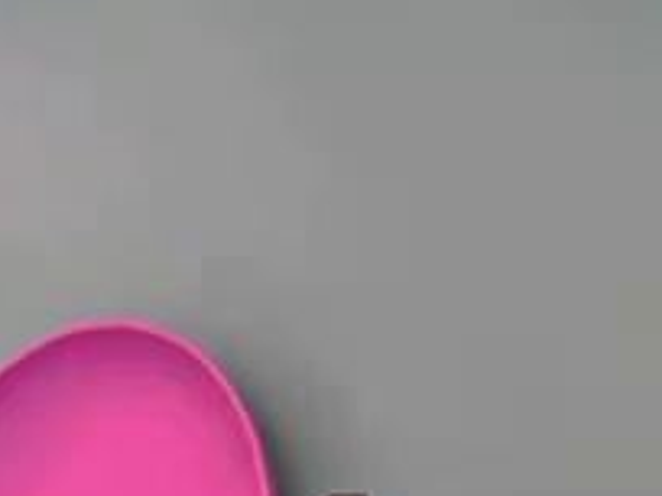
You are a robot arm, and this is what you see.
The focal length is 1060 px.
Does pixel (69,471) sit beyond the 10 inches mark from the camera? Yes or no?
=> Yes.
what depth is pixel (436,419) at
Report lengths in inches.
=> 14.1
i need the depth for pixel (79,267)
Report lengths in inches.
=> 19.2
